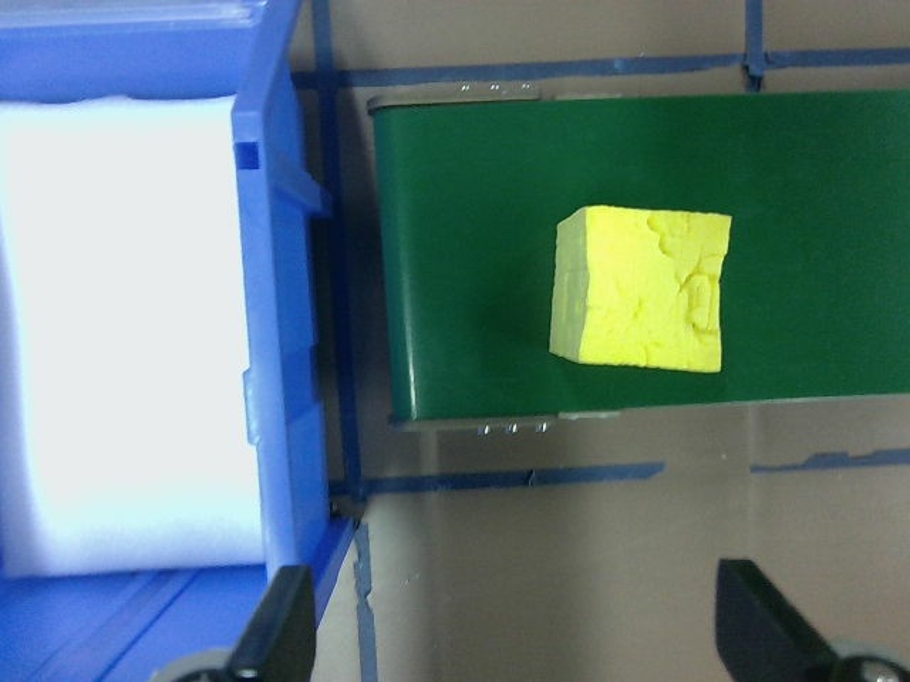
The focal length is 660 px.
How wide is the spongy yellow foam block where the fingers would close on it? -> 7.0cm
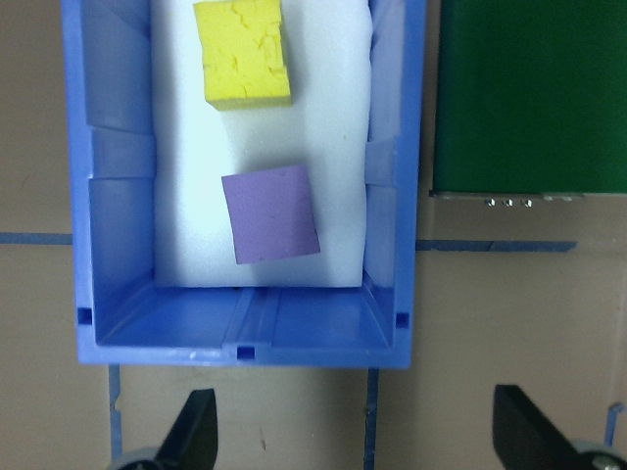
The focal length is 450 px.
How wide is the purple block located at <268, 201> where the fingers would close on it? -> 5.6cm
